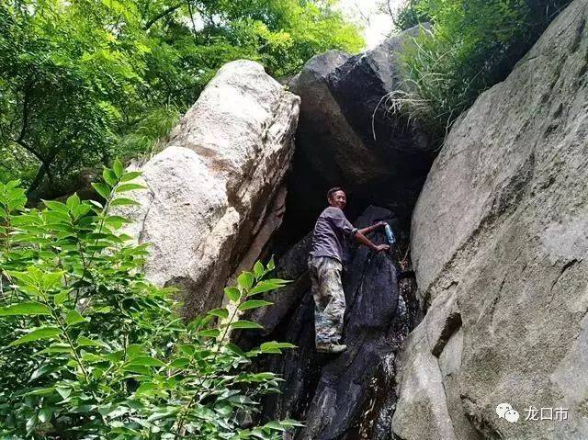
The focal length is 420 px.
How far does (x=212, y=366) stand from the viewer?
1.72 m

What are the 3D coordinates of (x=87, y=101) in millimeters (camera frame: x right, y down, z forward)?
(-2611, -1500, 5375)

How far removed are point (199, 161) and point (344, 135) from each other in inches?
120

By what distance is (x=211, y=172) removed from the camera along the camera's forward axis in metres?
5.17

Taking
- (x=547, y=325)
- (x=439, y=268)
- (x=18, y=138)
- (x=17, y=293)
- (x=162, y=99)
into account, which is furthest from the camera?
(x=162, y=99)

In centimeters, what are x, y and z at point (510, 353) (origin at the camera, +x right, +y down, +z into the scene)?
(132, 81, 258)

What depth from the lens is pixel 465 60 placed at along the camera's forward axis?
5.33 metres

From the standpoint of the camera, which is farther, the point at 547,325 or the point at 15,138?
the point at 15,138

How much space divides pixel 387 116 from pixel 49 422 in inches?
241

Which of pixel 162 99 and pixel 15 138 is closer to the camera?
pixel 15 138

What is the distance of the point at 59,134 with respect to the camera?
566cm

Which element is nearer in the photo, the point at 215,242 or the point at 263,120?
the point at 215,242

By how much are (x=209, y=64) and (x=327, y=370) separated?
6048 mm

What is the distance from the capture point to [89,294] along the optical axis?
1.83 m

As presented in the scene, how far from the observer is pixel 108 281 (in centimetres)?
185

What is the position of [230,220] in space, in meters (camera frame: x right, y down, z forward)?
(-0.81, 0.01, 5.36)

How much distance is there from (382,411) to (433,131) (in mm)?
4113

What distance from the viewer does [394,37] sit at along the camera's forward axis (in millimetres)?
6992

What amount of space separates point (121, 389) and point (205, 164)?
151 inches

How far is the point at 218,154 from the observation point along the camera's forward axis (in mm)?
5332

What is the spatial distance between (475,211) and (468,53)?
2.36 meters

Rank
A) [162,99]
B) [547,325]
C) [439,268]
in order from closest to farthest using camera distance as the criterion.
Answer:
[547,325]
[439,268]
[162,99]

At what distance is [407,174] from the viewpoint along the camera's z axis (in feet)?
24.7
